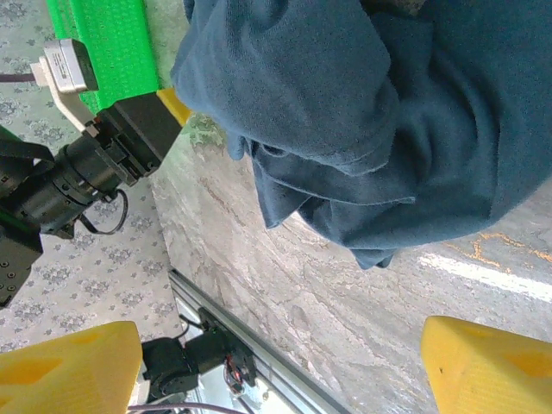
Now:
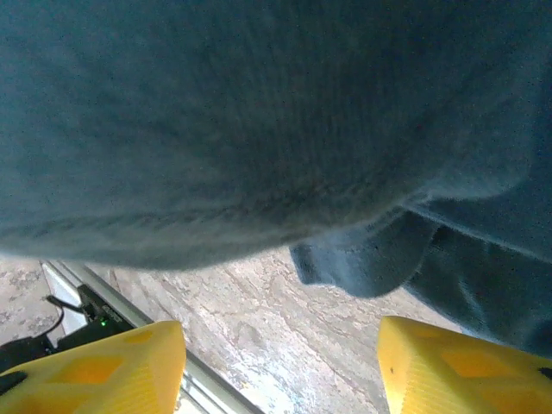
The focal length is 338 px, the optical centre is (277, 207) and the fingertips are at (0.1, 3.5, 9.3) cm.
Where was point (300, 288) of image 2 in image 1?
[317, 269]
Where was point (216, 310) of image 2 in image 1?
[279, 300]
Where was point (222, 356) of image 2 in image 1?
[287, 338]
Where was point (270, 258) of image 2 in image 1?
[300, 253]
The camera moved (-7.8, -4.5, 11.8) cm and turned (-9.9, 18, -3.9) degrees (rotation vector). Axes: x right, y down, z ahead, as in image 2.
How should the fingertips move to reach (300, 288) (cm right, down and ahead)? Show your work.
In image 1: (317, 269)
Lens distortion: small
Corrected for the turn = (317, 269) rotated by (9.9, -18, 3.9) degrees = (207, 209)
Parallax in x = 207 - 300 = -93 px
Pixels from centre = 207 - 277 = -70 px
Depth = (focal length × move right - pixels from centre × move ahead) / parallax = (338 × (-7.8) - (-70) × 11.8) / (-93) = (-2636.4 - (-826)) / (-93) = -1810.4 / (-93) = 19.5 cm
Right of the camera = (x - centre x) × depth / focal length = (300 - 277) × 19.5 / 338 = 1.3 cm
Down from the camera = (y - centre y) × depth / focal length = (288 - 207) × 19.5 / 338 = 4.7 cm
Offset = (right, down, depth) - fingertips = (1.3, 4.7, 19.5) - (0.1, 3.5, 9.3) = (1.2, 1.2, 10.2) cm
Would closing now pinch that exact spot? no
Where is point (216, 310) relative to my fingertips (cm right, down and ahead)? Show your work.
In image 1: (279, 300)
Lens distortion: small
Corrected for the turn = (279, 300) rotated by (9.9, -18, 3.9) degrees = (166, 238)
Parallax in y = 238 - 310 = -72 px
Pixels from centre = 238 - 207 = 31 px
Depth = (focal length × move down - pixels from centre × move ahead) / parallax = (338 × (-4.5) - 31 × 11.8) / (-72) = (-1521 - 365.8) / (-72) = -1886.8 / (-72) = 26.2 cm
Right of the camera = (x - centre x) × depth / focal length = (216 - 277) × 26.2 / 338 = -4.7 cm
Down from the camera = (y - centre y) × depth / focal length = (310 - 207) × 26.2 / 338 = 8.0 cm
Offset = (right, down, depth) - fingertips = (-4.7, 8.0, 26.2) - (0.1, 3.5, 9.3) = (-4.8, 4.5, 16.9) cm
Would closing now pinch that exact spot? no
